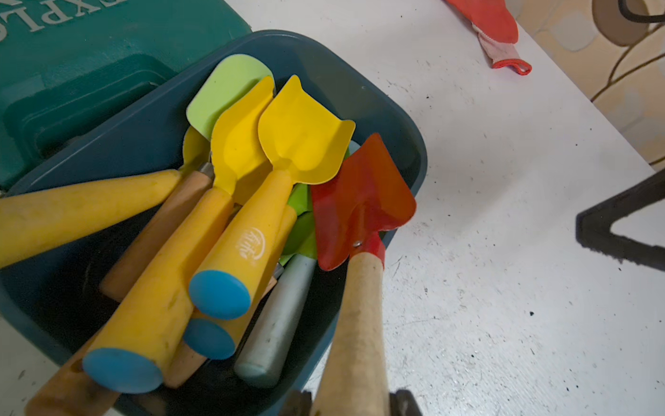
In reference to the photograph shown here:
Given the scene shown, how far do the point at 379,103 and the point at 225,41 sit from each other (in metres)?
0.12

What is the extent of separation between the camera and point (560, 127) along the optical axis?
435 mm

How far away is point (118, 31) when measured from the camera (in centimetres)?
22.6

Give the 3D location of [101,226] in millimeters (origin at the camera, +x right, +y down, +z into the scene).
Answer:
(-115, 10, 166)

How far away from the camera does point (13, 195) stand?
0.15m

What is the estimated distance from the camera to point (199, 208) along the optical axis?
0.573 feet

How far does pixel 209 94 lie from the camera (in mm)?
213

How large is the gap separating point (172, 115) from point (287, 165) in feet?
0.26

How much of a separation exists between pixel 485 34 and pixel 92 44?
1.546 ft

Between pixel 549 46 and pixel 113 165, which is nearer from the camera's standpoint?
pixel 113 165

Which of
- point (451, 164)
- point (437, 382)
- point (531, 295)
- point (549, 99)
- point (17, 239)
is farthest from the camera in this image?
point (549, 99)

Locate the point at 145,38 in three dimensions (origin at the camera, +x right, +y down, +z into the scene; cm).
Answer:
(-12.6, -10.7, 23.0)

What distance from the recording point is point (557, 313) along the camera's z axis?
29.4 centimetres

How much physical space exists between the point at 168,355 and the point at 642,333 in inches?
17.47

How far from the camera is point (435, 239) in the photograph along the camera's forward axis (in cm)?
29.4

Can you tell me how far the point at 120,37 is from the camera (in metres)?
0.23

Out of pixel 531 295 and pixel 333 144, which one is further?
pixel 531 295
